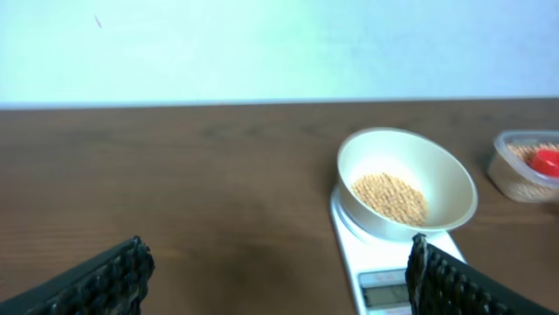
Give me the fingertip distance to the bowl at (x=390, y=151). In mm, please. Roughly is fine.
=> 360
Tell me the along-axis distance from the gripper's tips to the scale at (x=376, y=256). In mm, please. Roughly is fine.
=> 191
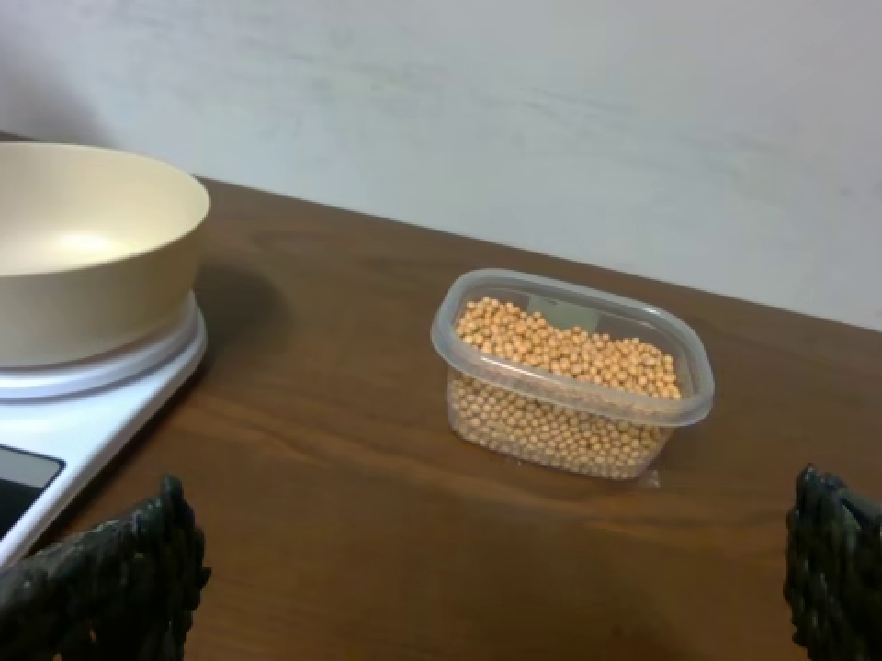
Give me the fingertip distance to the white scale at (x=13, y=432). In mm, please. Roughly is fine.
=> 280
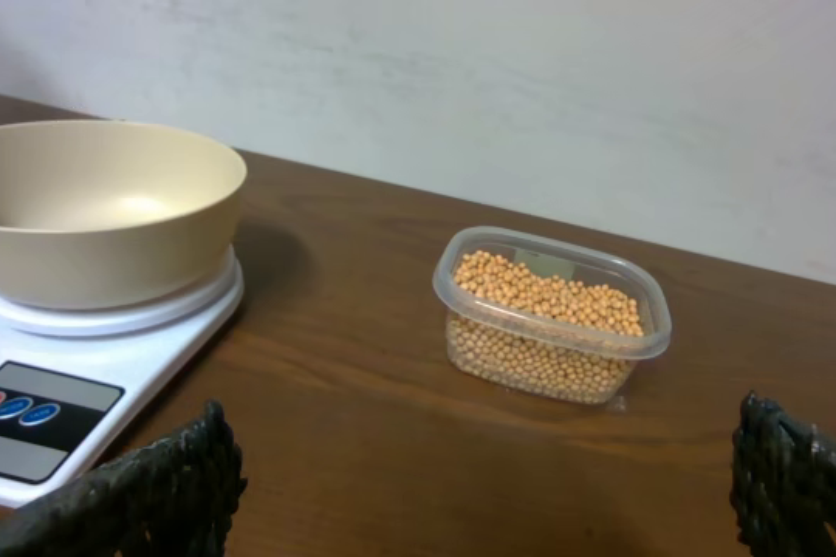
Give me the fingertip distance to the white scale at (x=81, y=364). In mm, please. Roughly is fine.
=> 281
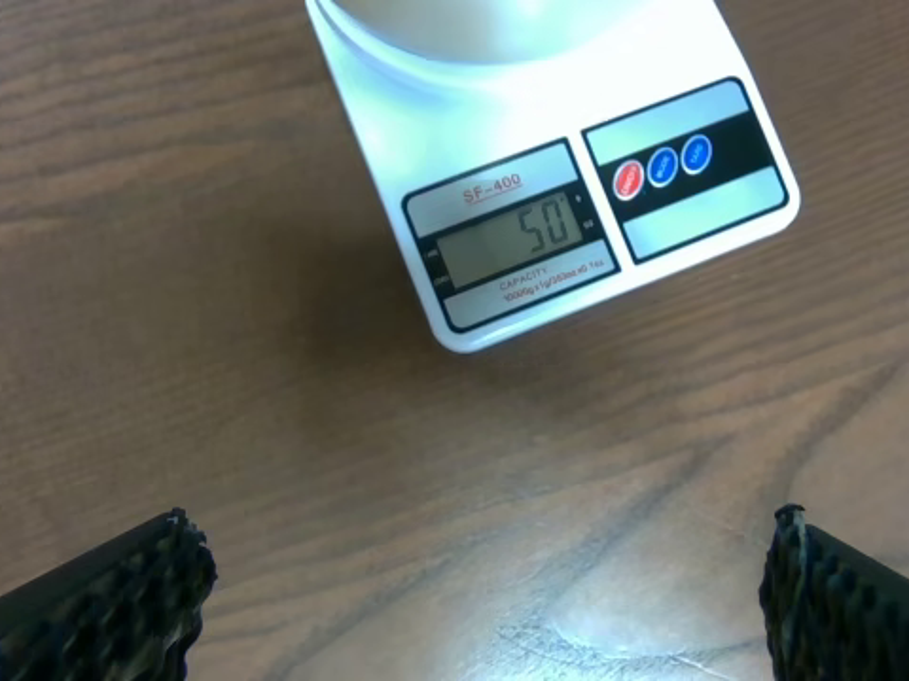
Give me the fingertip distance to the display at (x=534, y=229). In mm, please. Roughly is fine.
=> 153
